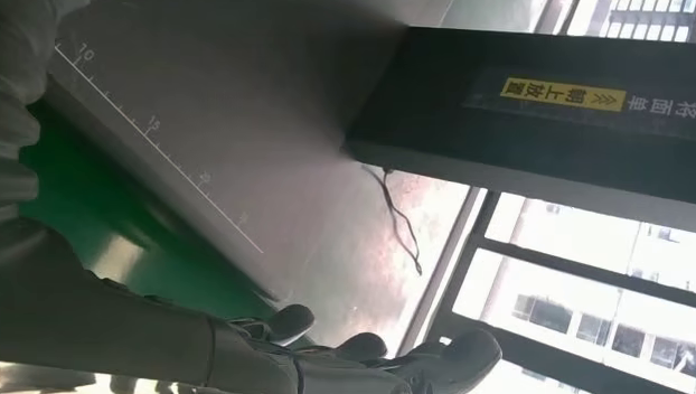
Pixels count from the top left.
How far is the surface at (554, 81) from where the picture was taken? (in millimetres) A rough figure will do. Don't use digits. three hundred seventy-two millimetres
Range to the surface at (468, 161)? (in millimetres) A rough figure will do. Don't use digits. three hundred fifty-nine millimetres
Ranking the surface at (76, 52) and the surface at (495, 167) by distance from the camera, which comes out farther? the surface at (495, 167)
